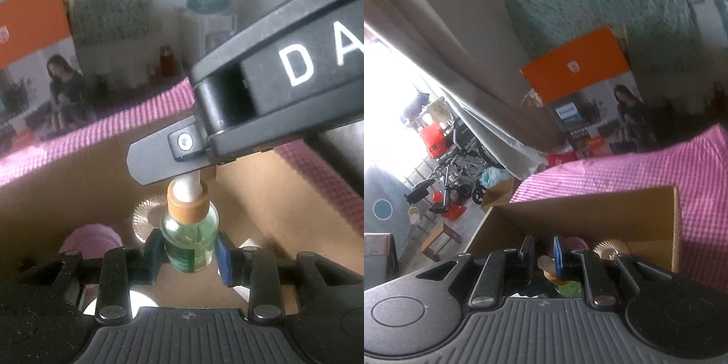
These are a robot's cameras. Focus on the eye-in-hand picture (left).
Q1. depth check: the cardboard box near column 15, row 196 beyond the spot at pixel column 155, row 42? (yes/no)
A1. No.

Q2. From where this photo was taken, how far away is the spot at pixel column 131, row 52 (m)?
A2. 1.311 m.

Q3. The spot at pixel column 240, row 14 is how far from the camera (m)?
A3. 1.371 m.

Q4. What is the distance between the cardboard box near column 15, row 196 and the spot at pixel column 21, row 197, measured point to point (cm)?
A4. 0.5 cm.

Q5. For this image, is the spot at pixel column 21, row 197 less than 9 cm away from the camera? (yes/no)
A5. No.

